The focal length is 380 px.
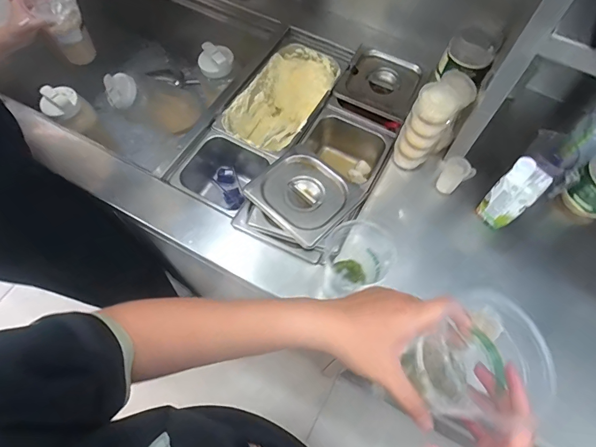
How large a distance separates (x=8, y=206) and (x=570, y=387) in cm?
111.5

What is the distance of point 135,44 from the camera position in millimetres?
1150

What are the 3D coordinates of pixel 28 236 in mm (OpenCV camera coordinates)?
(-544, 26, 772)

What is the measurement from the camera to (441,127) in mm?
629

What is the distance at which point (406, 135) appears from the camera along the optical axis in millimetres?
686

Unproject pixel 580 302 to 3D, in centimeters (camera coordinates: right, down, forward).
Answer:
(54.8, 15.3, 74.2)

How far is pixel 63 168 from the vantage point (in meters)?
0.81

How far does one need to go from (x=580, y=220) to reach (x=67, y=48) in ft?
3.62

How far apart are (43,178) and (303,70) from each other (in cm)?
59.9

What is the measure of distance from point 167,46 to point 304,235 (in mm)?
882

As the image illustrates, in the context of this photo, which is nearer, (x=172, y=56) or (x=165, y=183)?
(x=165, y=183)

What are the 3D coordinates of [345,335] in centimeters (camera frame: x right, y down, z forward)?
(4.1, 9.6, 32.8)

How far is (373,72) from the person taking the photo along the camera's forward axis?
0.86 metres

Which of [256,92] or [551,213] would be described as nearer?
[551,213]

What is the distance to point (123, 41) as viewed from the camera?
112.5 centimetres

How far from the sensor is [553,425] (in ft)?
2.38

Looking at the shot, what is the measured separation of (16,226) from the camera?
0.75 m

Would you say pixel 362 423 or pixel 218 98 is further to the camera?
pixel 362 423

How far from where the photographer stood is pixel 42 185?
28.32 inches

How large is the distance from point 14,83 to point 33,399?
92.4 centimetres

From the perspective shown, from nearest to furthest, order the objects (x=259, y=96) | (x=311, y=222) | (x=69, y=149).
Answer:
1. (x=311, y=222)
2. (x=69, y=149)
3. (x=259, y=96)

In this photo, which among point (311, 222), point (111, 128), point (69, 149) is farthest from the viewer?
point (111, 128)

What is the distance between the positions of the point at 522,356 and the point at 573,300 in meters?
0.15
